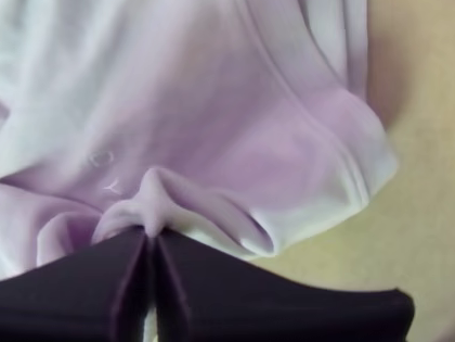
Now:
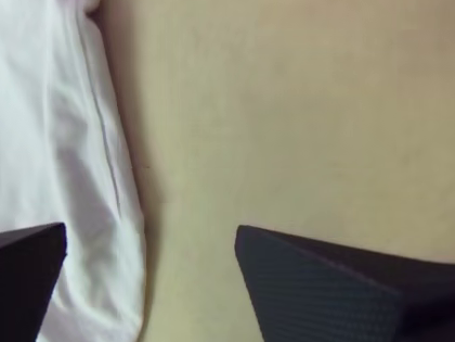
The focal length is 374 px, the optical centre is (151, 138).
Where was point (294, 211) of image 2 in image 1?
[451, 210]
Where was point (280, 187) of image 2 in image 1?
[442, 194]
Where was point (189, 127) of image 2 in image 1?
hidden
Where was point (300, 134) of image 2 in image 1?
out of view
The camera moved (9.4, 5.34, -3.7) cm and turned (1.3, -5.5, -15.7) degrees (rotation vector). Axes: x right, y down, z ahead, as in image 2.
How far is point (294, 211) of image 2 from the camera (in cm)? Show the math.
Same point in image 1: (451, 210)
Lens distortion: too large to triangulate
Estimated depth ≈ 17.7 cm
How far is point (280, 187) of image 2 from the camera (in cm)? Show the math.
Same point in image 1: (442, 194)
Lens distortion: too large to triangulate
Estimated depth ≈ 17.7 cm
